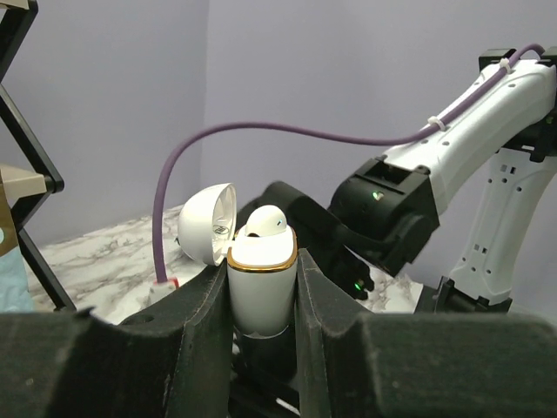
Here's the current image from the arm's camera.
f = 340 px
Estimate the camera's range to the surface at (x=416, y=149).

Estimated at 298mm.

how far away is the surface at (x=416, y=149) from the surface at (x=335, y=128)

Straight line: 546mm.

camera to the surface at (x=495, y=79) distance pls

Estimated at 317mm.

